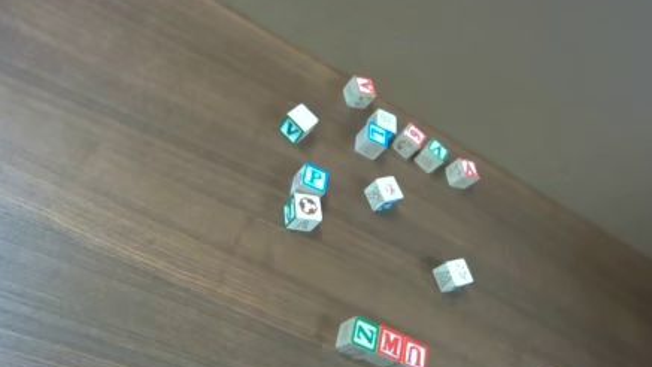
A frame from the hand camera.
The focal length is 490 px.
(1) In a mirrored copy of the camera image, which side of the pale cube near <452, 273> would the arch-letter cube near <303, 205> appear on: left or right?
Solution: right
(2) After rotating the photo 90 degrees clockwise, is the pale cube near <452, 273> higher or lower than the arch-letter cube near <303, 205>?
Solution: lower
